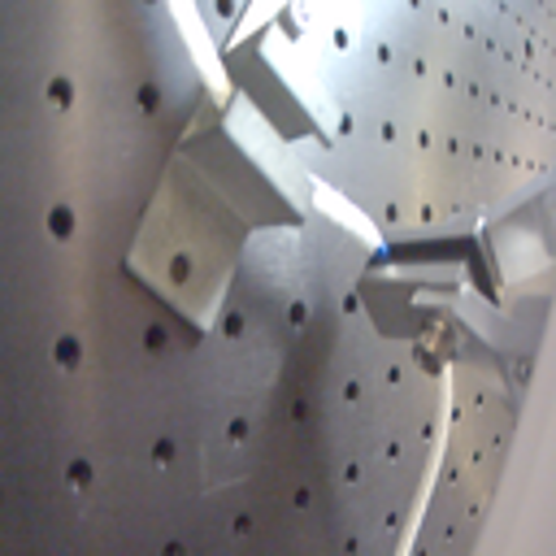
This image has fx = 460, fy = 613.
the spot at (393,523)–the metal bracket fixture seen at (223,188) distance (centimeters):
13.7
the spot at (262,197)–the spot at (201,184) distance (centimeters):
2.0
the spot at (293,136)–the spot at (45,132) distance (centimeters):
7.1
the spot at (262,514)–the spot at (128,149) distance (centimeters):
9.6
